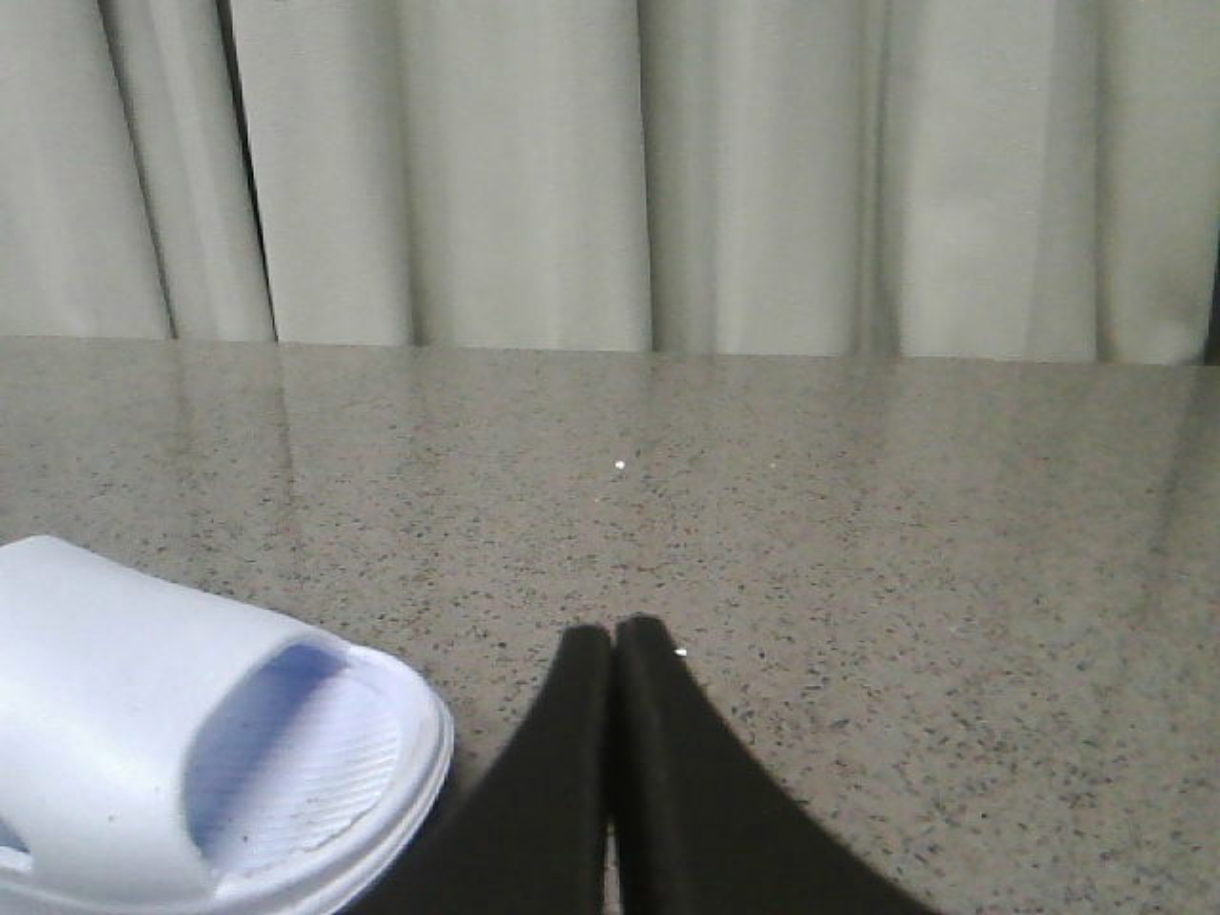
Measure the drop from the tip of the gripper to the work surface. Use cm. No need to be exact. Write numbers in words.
ten centimetres
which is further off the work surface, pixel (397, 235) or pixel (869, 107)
pixel (869, 107)
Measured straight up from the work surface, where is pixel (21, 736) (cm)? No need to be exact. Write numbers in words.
four centimetres
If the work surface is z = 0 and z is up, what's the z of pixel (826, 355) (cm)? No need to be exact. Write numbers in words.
zero centimetres
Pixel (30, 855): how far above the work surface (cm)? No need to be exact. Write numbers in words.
two centimetres
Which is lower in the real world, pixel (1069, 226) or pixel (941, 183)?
pixel (1069, 226)
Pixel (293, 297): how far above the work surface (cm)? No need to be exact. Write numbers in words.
three centimetres
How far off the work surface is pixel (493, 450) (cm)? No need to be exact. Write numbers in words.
zero centimetres
